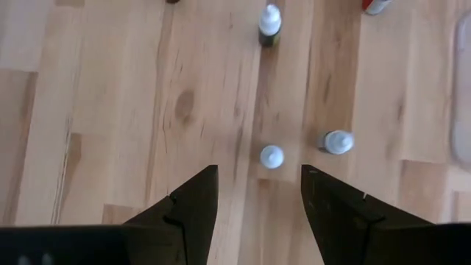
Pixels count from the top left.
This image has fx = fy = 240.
[request] Which side of the fingers is the small whitish food coloring bottle at x=337, y=142 on, and how far over?
[reply] Right by 62 mm
[request] If we only count the gripper's forward direction, how far is the small whitish food coloring bottle at x=337, y=142 from the fingertips?
[reply] Roughly 63 mm
